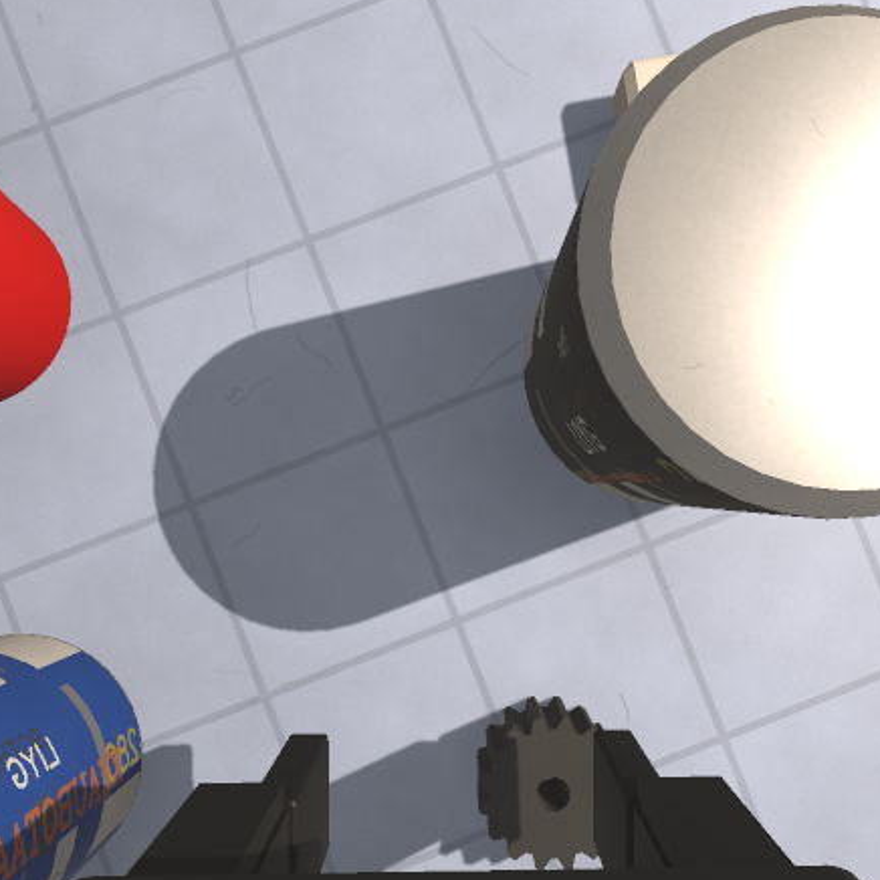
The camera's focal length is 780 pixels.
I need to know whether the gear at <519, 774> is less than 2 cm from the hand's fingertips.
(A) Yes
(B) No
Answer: (B) No
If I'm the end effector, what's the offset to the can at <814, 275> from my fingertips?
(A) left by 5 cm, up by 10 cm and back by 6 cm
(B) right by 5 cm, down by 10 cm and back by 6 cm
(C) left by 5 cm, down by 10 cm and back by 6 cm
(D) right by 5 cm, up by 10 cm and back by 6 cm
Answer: (D) right by 5 cm, up by 10 cm and back by 6 cm
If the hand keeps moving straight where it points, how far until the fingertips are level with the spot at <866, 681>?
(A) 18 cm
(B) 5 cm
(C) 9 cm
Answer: (B) 5 cm
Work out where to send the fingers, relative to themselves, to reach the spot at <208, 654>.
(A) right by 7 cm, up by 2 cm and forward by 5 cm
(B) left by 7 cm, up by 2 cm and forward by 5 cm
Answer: (B) left by 7 cm, up by 2 cm and forward by 5 cm
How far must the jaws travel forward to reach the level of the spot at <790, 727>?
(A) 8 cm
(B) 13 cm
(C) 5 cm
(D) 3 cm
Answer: (C) 5 cm
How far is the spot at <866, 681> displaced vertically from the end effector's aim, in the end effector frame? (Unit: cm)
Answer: up by 1 cm
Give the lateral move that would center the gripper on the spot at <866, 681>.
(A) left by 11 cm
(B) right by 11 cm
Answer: (B) right by 11 cm
